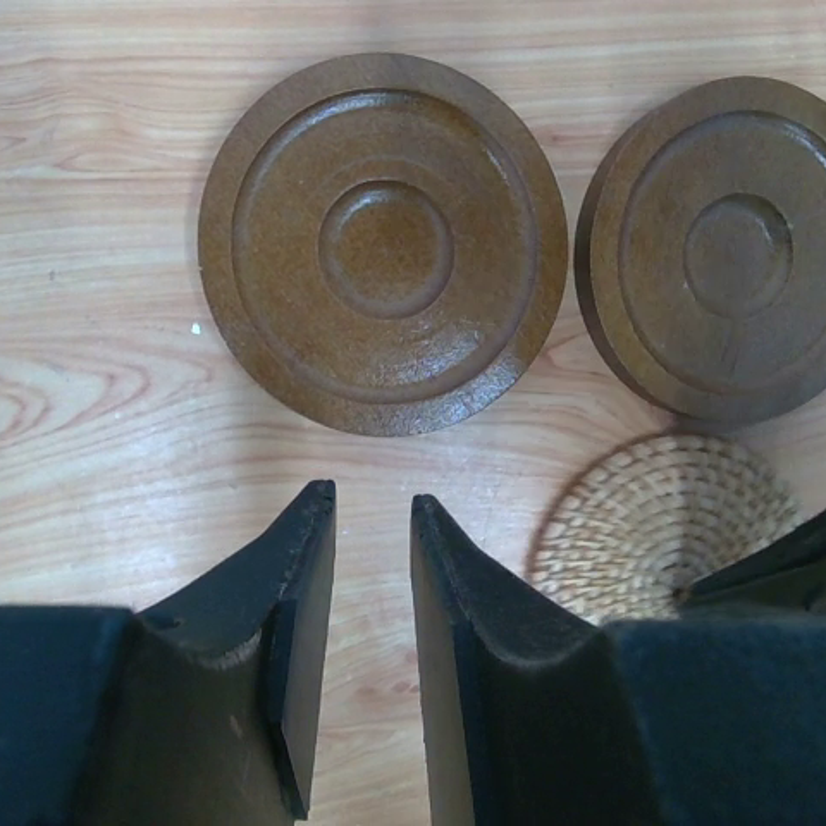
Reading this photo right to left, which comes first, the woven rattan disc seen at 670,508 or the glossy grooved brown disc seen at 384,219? The woven rattan disc.
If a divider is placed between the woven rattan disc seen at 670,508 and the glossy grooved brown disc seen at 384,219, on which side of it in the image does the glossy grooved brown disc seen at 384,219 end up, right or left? Left.
